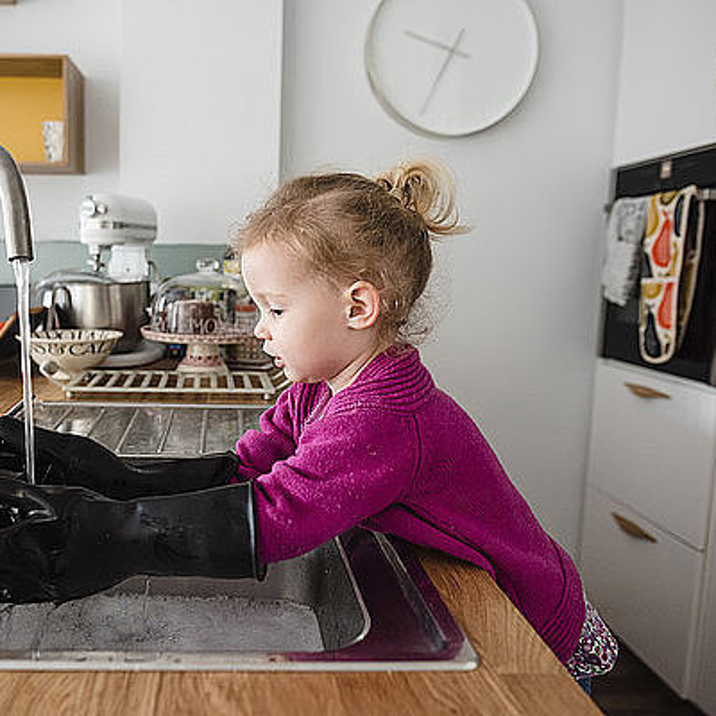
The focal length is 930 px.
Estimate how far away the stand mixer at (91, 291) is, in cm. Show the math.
Edge pixels: (98, 194), (98, 366)
Real size ≈ 39.4 cm
Apparent size = 366 − 194 = 172 px
Depth = focal length × real size ÷ apparent size = 930 × 39.4 ÷ 172 = 213.0 cm
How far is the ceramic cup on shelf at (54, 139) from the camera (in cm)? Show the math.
Edge pixels: (53, 120), (54, 162)
Real size ≈ 11.6 cm
Apparent size = √((54 − 53)² + (162 − 120)²) = 42 px
Depth = focal length × real size ÷ apparent size = 930 × 11.6 ÷ 42 = 256.9 cm
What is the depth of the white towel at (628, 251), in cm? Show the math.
Edge pixels: (629, 197), (614, 304)
Real size ≈ 29.3 cm
Apparent size = √((629 − 614)² + (304 − 197)²) = 108 px
Depth = focal length × real size ÷ apparent size = 930 × 29.3 ÷ 108 = 252.3 cm
